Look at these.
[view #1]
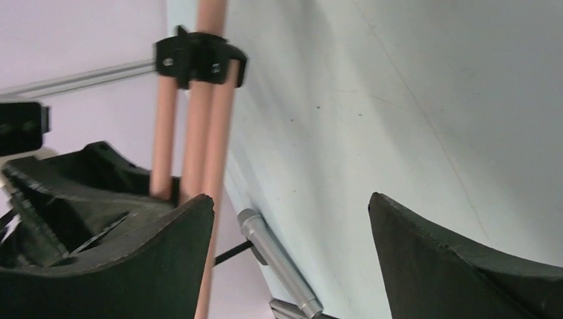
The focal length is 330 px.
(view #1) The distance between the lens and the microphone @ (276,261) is 56.7 cm.
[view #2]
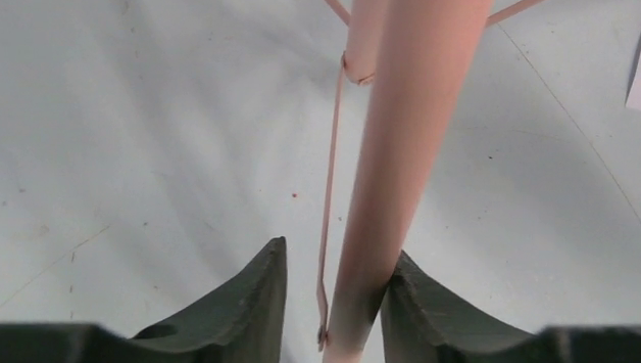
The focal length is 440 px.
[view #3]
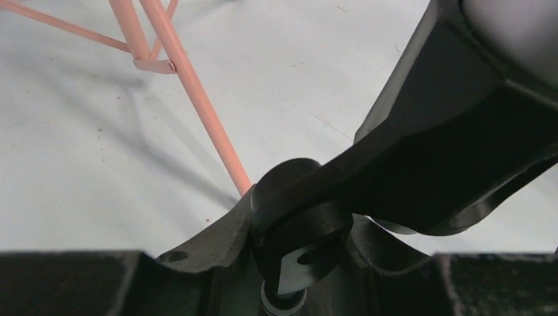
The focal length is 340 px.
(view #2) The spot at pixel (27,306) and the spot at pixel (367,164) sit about 27.6 cm from each other.
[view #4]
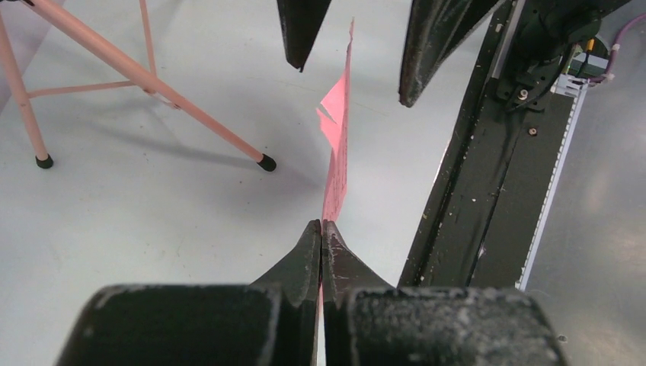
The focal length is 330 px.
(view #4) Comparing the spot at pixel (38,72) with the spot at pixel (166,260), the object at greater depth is the spot at pixel (38,72).
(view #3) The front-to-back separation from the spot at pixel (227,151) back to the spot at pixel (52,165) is 6.8 cm.
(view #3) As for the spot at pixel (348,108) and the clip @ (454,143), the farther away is the spot at pixel (348,108).
